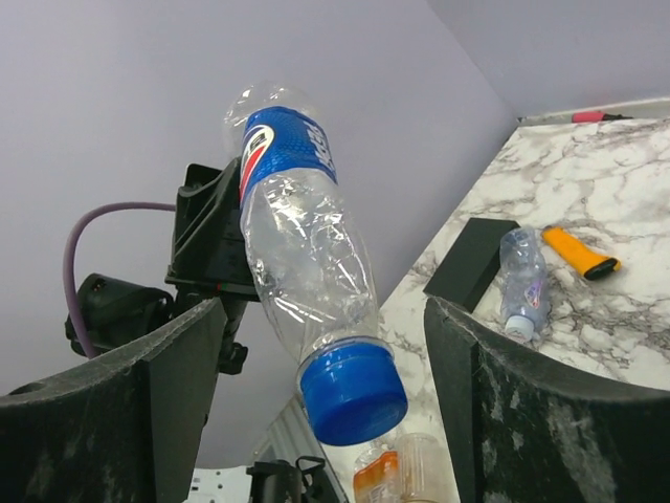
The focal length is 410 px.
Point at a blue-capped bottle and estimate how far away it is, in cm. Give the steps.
Position in the image: (306, 250)
Opposite edges: (255, 280), (364, 246)
Size in the image = √((364 - 255)² + (280 - 246)²) = 114 px
Real size ≈ 4.1 cm
Distance = focal length · real size / size in the image = 410 · 4.1 / 114 = 14.7 cm
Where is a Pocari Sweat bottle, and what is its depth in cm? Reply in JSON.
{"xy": [525, 309], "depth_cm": 50.5}
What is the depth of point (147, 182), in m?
0.65
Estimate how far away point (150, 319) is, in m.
0.33
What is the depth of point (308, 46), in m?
0.70
